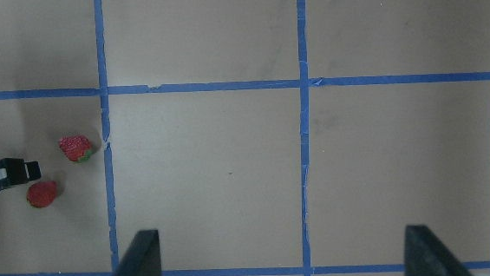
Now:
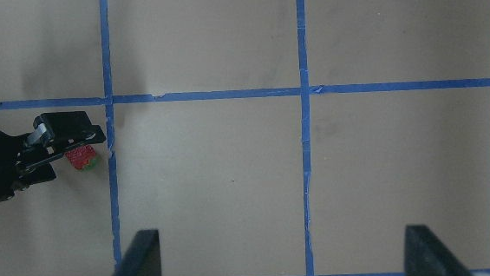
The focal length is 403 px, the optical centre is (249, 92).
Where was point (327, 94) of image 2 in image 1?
[327, 86]
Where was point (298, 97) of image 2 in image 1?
[297, 89]
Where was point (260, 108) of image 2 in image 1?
[258, 100]
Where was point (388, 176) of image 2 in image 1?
[387, 170]
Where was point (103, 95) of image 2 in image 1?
[98, 86]
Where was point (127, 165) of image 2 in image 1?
[122, 157]
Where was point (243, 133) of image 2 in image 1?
[240, 125]
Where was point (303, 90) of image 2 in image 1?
[302, 82]
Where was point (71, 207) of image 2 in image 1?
[66, 199]
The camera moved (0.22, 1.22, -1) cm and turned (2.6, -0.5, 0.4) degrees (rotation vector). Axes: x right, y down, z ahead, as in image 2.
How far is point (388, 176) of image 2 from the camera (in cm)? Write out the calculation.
In image 1: (387, 170)
Lens distortion: small
With the camera's turn undone = (387, 170) rotated by (-2.6, 0.5, -0.4) degrees = (393, 188)
Shift in y = 188 - 176 = 12 px
Pixels from centre = 188 - 92 = 96 px
Depth = (focal length * move down - pixels from centre * move ahead) / shift = (403 * 1.22 - 96 * (-1)) / 12 = (491.66 - (-96)) / 12 = 587.66 / 12 = 49.0 cm
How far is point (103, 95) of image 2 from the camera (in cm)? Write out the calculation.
In image 1: (98, 86)
Lens distortion: small
With the camera's turn undone = (98, 86) rotated by (-2.6, 0.5, -0.4) degrees = (102, 105)
Shift in y = 105 - 95 = 10 px
Pixels from centre = 105 - 92 = 13 px
Depth = (focal length * move down - pixels from centre * move ahead) / shift = (403 * 1.22 - 13 * (-1)) / 10 = (491.66 - (-13)) / 10 = 504.66 / 10 = 50.5 cm
